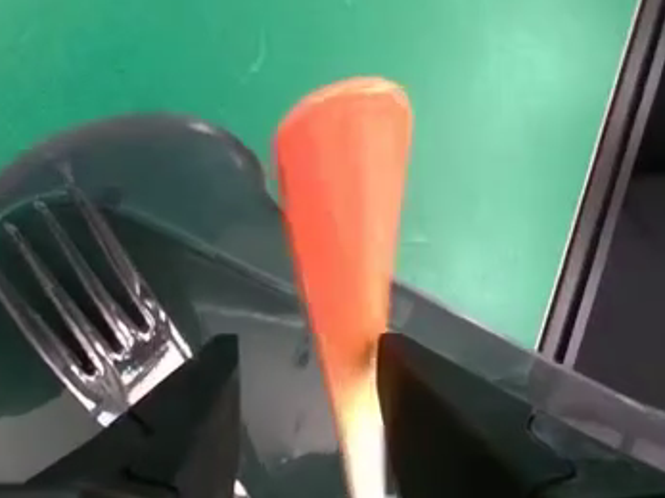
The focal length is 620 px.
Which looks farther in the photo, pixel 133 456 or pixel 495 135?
pixel 495 135

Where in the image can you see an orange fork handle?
(343, 232)

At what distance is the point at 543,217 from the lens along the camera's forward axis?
22.3 cm

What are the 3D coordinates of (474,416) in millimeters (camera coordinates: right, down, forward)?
(17, 20, 76)

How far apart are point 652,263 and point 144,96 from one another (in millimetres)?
383

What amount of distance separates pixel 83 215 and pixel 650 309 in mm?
384

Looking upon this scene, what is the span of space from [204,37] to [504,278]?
0.421 ft

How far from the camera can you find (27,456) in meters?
0.14

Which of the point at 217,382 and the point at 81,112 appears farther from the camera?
the point at 81,112

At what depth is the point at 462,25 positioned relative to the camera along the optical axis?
0.629 feet

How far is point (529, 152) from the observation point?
21.5 centimetres

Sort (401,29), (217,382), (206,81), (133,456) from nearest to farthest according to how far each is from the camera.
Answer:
1. (133,456)
2. (217,382)
3. (206,81)
4. (401,29)

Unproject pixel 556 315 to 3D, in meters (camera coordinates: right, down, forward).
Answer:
(0.080, 0.024, 0.235)

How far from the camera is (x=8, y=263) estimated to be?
12.7 cm

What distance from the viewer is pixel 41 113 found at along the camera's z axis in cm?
12.6

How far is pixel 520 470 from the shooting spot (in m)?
0.06

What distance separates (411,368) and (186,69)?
0.09 m

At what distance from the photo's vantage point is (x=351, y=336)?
0.12 meters
